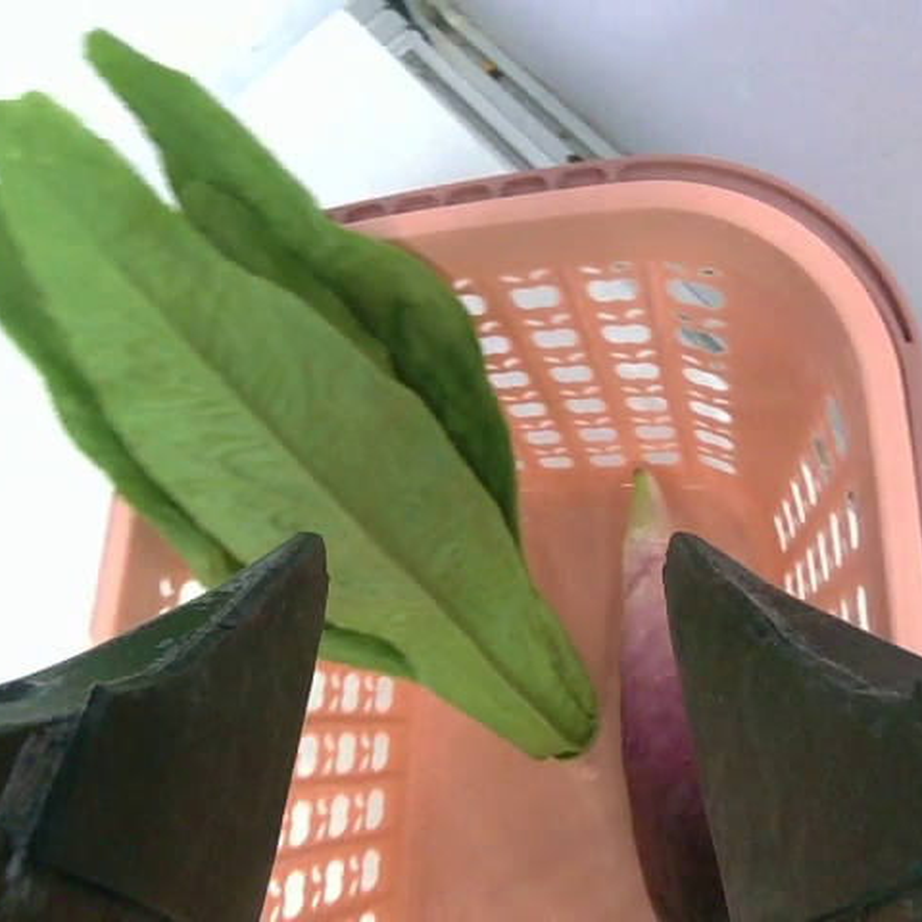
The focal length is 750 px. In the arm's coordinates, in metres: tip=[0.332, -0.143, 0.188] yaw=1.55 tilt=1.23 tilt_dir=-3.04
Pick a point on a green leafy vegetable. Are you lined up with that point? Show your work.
Green leafy vegetable: at (266, 423)
Going straight down, the gripper lands at: (623, 622)
Error right in the image ~ -0.057 m
Error up in the image ~ 0.034 m
Image right, in the arm's axes = (cos(yaw), sin(yaw)) = (cos(1.55), sin(1.55)) = (0.021, 1.000)
Image up, in the arm's axes = (-sin(yaw), cos(yaw)) = (-1.000, 0.021)
Move = error right * image right + error up * image up = -0.057 * (0.021, 1.000) + 0.034 * (-1.000, 0.021) = (-0.035, -0.056) m
Goal = tip + move = (0.332, -0.143) + (-0.035, -0.056) = (0.297, -0.199) m
Distance to move = sqrt((-0.035)**2 + (-0.056)**2) = 0.066 m
Lined up (within 0.02 m)? 0.066 >= 0.02, so no
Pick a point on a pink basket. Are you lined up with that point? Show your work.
Pink basket: at (746, 385)
Going straight down, the gripper lands at: (623, 622)
Error right in the image ~ 0.053 m
Error up in the image ~ 0.058 m
Image right, in the arm's axes = (cos(yaw), sin(yaw)) = (cos(1.55), sin(1.55)) = (0.021, 1.000)
Image up, in the arm's axes = (-sin(yaw), cos(yaw)) = (-1.000, 0.021)
Move = error right * image right + error up * image up = 0.053 * (0.021, 1.000) + 0.058 * (-1.000, 0.021) = (-0.057, 0.054) m
Goal = tip + move = (0.332, -0.143) + (-0.057, 0.054) = (0.275, -0.089) m
Distance to move = sqrt((-0.057)**2 + 0.054**2) = 0.079 m
Lined up (within 0.02 m)? 0.079 >= 0.02, so no
